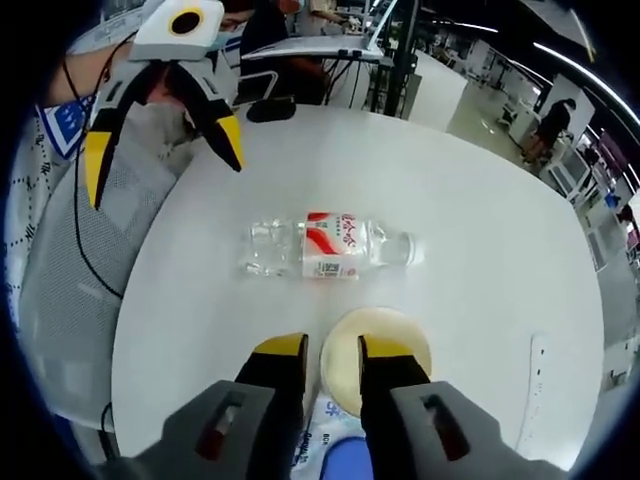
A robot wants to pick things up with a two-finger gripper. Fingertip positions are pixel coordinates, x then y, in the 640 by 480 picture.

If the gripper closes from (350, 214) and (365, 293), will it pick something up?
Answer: Yes

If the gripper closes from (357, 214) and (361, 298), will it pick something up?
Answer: Yes

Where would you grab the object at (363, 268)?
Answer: [[350, 299], [361, 216]]

